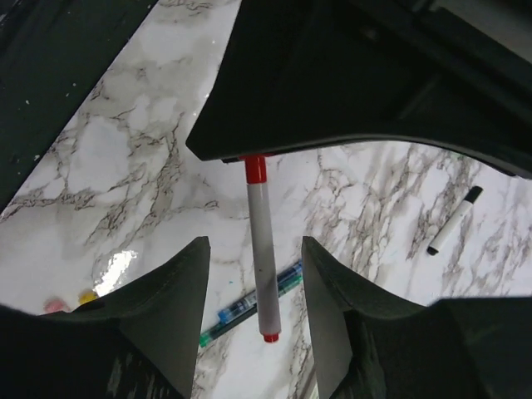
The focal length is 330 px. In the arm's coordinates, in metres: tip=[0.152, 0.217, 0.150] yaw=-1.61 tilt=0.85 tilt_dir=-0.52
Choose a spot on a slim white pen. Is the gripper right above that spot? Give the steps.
Slim white pen: pixel (442, 237)
Going straight down, the gripper lands at: (254, 244)
Offset right in the picture ≈ 0.328 m
Offset up in the picture ≈ -0.067 m, ignoring height (the point only appears above the landing spot because of the viewpoint)
Picture right, in the arm's axes = (cos(yaw), sin(yaw)) = (cos(-1.61), sin(-1.61)) = (-0.039, -0.999)
Picture up, in the arm's axes = (-sin(yaw), cos(yaw)) = (0.999, -0.039)
Move = offset right * picture right + offset up * picture up = 0.328 * (-0.039, -0.999) + (-0.067) * (0.999, -0.039) = (-0.080, -0.325) m
Goal = tip + move = (0.152, 0.217) + (-0.080, -0.325) = (0.072, -0.108) m
Distance to move = sqrt((-0.080)^2 + (-0.325)^2) = 0.335 m
Lined up (within 0.02 m)? 0.335 >= 0.02, so no
